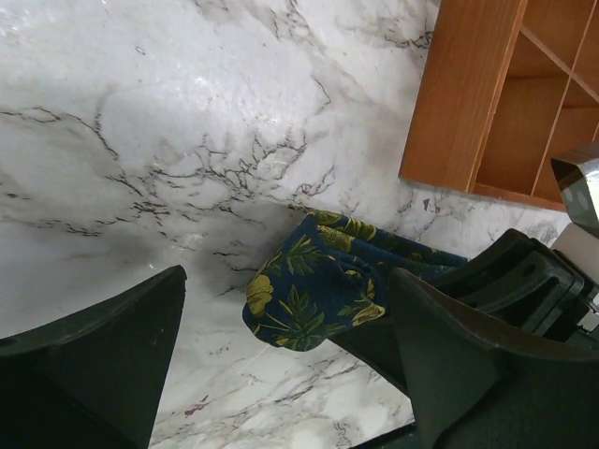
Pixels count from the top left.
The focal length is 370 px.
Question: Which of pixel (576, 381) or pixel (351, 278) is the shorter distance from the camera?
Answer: Pixel (576, 381)

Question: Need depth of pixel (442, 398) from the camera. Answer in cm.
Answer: 9.2 cm

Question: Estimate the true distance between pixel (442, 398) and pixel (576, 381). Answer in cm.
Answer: 5.0 cm

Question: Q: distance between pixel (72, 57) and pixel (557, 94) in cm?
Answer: 27.9 cm

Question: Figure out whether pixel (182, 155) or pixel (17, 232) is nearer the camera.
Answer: Pixel (17, 232)

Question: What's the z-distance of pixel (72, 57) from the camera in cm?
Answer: 12.3 cm

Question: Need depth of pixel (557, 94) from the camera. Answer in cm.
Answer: 24.4 cm

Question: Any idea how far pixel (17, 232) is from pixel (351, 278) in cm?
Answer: 12.9 cm

